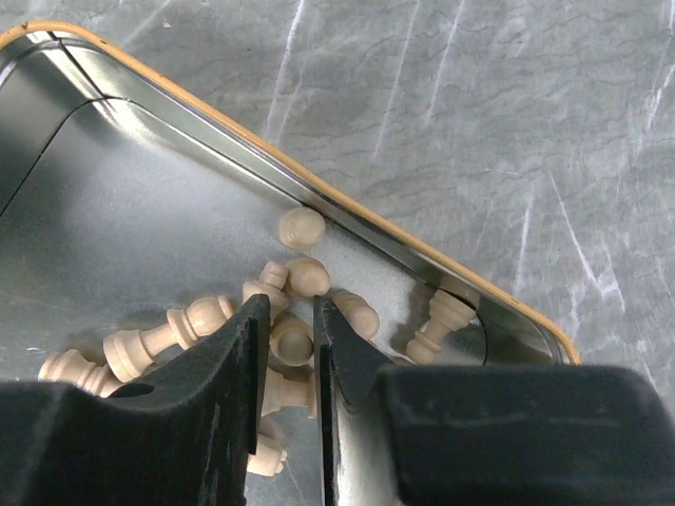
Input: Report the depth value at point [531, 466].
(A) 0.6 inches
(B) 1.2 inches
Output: (B)
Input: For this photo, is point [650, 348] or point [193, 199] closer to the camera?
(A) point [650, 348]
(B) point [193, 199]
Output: (B)
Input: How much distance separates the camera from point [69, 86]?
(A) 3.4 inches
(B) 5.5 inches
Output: (B)
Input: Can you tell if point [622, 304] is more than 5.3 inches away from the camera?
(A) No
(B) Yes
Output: (B)
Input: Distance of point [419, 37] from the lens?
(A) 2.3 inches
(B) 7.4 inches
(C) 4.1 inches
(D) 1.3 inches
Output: (B)
